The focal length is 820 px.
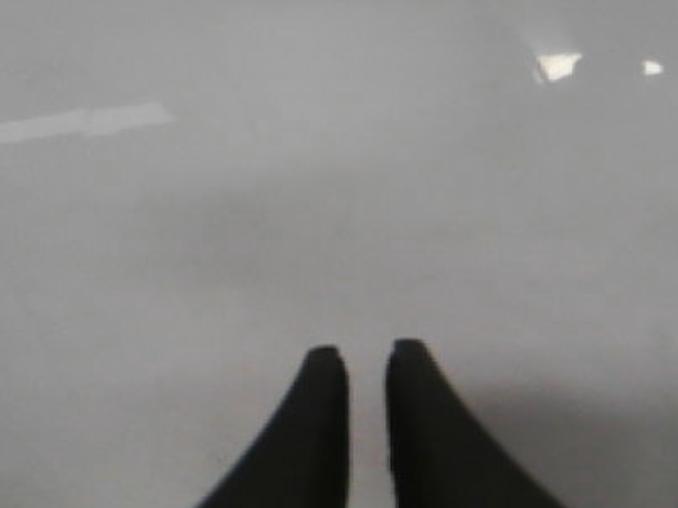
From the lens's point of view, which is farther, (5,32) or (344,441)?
(5,32)

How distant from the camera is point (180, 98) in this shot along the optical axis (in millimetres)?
189

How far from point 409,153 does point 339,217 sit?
0.90 inches

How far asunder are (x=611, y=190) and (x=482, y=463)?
0.090 meters

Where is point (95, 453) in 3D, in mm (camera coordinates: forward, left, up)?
(236, 67, -54)

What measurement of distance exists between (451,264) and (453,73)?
4.2 cm

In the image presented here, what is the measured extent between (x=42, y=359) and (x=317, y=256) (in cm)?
8.9

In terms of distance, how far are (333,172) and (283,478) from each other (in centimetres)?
10.2

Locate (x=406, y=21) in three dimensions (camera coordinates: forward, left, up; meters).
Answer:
(0.165, -0.014, 0.048)

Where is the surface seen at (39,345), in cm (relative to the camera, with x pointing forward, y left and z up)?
(22.9, 8.0, -2.4)

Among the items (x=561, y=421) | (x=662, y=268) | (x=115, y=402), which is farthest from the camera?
(x=115, y=402)

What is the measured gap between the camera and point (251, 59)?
0.180 meters

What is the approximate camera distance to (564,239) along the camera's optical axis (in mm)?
170

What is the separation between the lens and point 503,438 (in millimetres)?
88

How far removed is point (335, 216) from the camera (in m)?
0.185

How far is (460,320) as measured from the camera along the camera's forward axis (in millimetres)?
184

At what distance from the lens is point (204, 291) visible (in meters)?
0.204

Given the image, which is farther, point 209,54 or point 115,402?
point 115,402

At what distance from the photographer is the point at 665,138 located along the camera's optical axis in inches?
6.17

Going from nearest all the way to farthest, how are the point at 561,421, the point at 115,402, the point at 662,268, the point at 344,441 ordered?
1. the point at 344,441
2. the point at 662,268
3. the point at 561,421
4. the point at 115,402

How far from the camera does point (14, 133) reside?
208 millimetres

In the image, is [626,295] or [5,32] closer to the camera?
[626,295]
